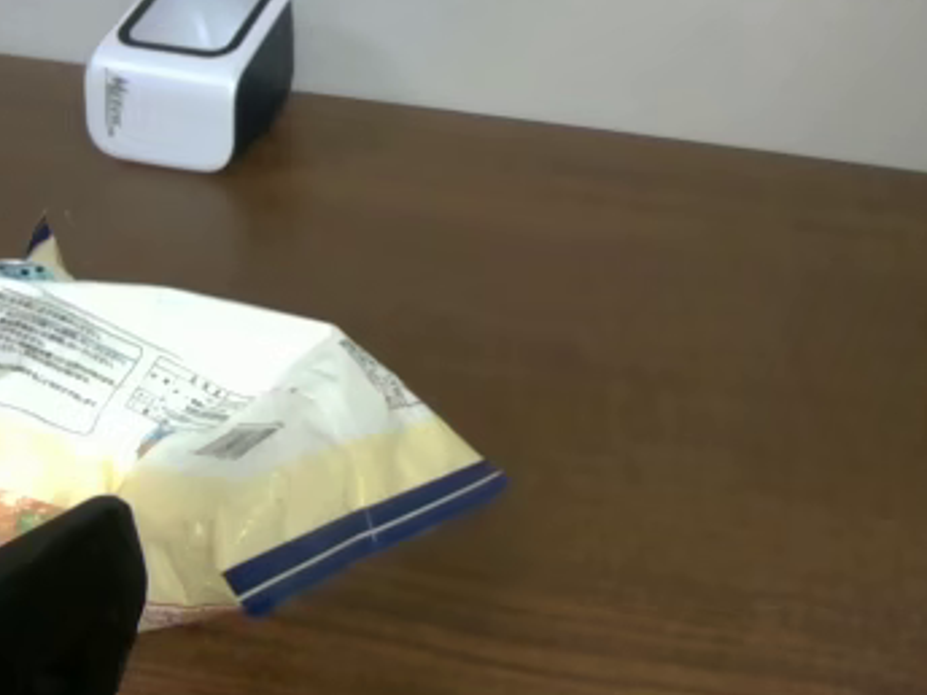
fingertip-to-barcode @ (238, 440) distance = 18.8 centimetres
